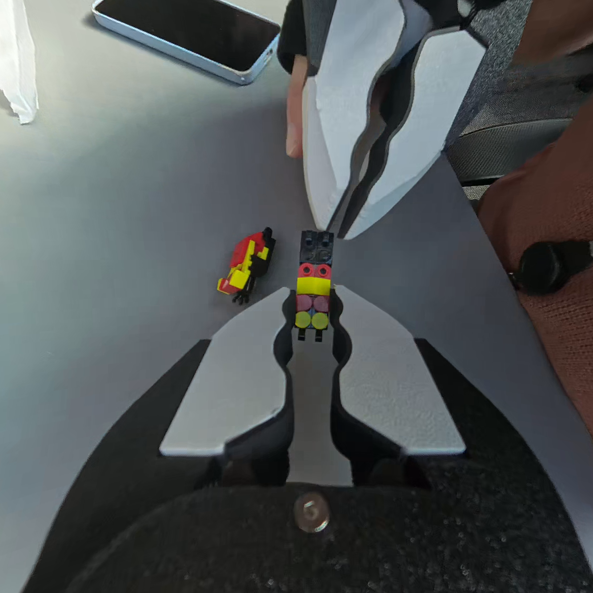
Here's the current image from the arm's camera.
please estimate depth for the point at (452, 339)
18.6 cm, roughly.

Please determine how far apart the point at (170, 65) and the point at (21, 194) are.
roughly 15.7 cm

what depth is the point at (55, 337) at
The depth is 18.2 cm.

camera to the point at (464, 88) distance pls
Looks like 12.3 cm.

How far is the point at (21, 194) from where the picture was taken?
21.6 cm from the camera.

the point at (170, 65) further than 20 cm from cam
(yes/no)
Yes.

